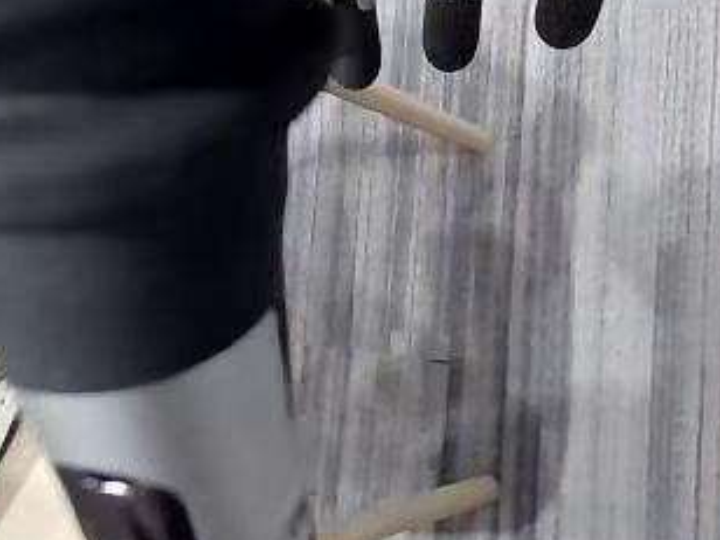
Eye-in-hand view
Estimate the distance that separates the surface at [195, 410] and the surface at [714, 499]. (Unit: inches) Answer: That's roughly 24.8 in.
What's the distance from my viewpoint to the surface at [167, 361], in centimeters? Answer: The surface at [167, 361] sits about 6.4 cm away.
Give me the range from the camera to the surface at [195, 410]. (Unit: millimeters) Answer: Around 69 mm.
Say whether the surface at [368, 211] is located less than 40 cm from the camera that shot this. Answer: No.
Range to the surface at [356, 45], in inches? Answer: The surface at [356, 45] sits about 6.0 in away.
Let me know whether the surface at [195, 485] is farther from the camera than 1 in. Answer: Yes.
